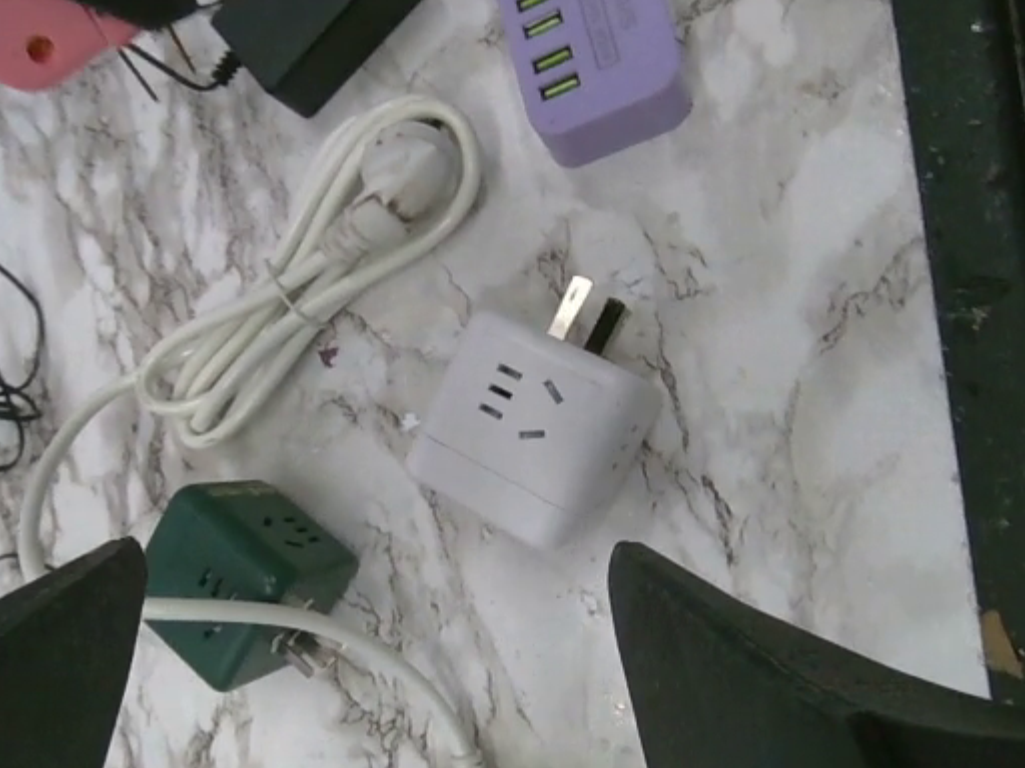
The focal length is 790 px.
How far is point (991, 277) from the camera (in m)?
0.231
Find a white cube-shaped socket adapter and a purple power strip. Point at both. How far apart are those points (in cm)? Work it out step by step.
White cube-shaped socket adapter: at (535, 427), depth ≈ 22.6 cm
Purple power strip: at (593, 47), depth ≈ 24.4 cm
Gap in the image plane ≈ 12.2 cm
Depth gap = 24.4 − 22.6 = 1.8 cm
Total distance = √(gap in the image plane² + depth gap²) = √(12.2² + 1.8²) = 12.3 cm
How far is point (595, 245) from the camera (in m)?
0.275
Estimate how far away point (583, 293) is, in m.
0.268
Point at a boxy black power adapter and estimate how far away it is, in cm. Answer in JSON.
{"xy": [299, 31], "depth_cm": 28.9}
